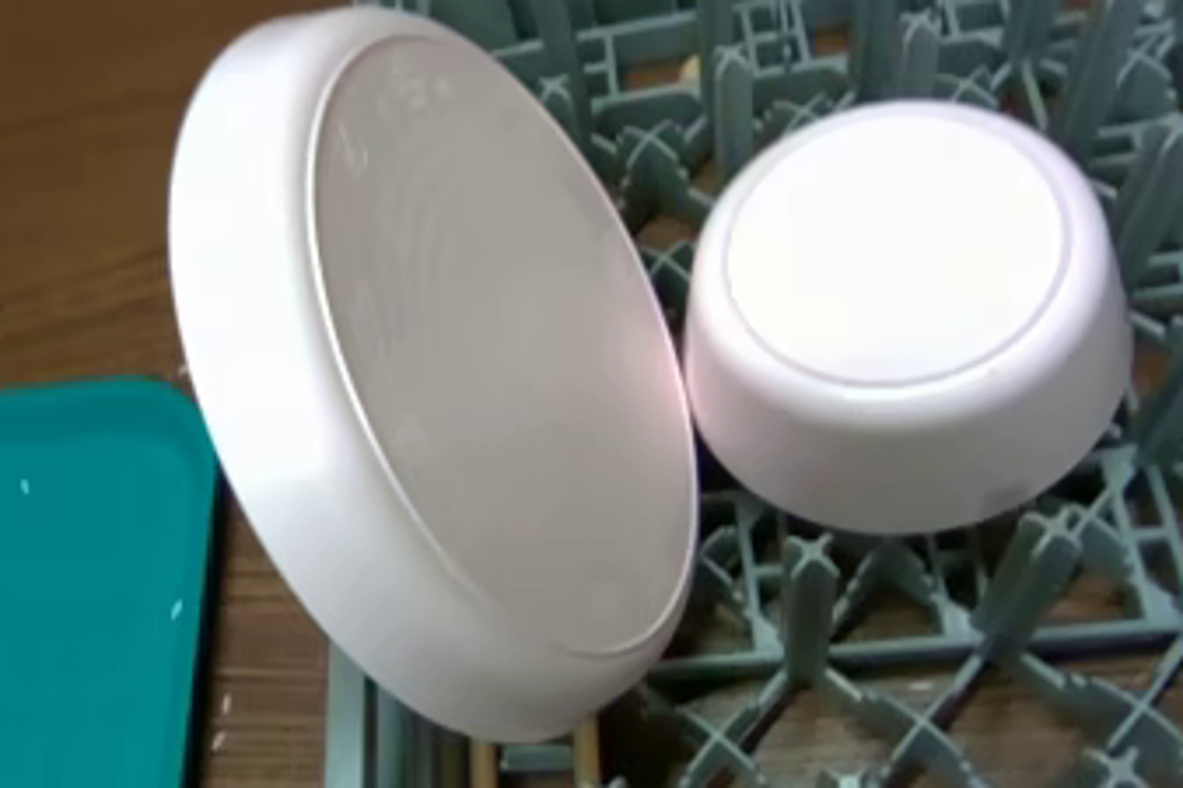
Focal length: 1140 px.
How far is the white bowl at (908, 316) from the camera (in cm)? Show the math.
Physical span ≈ 11.0 cm
Edge pixels: (851, 113), (949, 526)
Span in pixels = √((949 - 851)² + (526 - 113)²) = 424 px
Depth = focal length · physical span / span in pixels = 1140 · 11.0 / 424 = 29.6 cm
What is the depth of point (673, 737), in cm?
33.4
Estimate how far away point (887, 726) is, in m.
0.316
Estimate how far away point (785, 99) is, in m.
0.421
